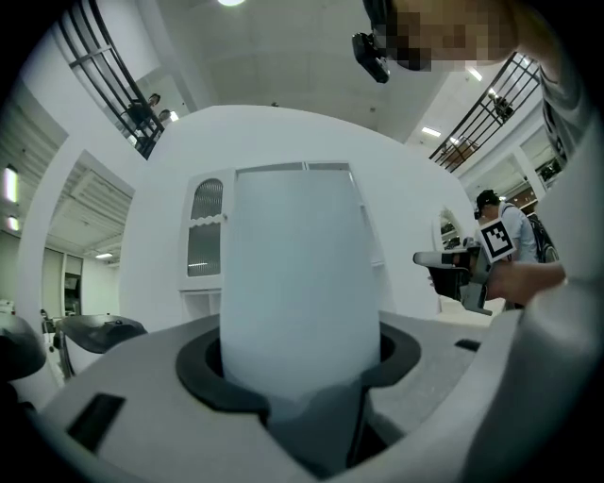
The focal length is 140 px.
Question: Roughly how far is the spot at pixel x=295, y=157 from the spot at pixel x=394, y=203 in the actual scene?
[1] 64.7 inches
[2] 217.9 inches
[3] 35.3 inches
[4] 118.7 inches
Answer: 3

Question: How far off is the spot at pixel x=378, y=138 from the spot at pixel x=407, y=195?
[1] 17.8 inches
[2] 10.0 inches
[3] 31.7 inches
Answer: 3

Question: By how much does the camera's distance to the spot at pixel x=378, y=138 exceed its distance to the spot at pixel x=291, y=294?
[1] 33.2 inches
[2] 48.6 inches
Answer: 2

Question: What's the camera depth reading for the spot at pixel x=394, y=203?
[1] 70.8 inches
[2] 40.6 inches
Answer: 2

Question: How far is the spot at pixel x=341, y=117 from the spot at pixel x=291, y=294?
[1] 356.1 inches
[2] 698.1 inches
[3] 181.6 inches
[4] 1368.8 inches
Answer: 3

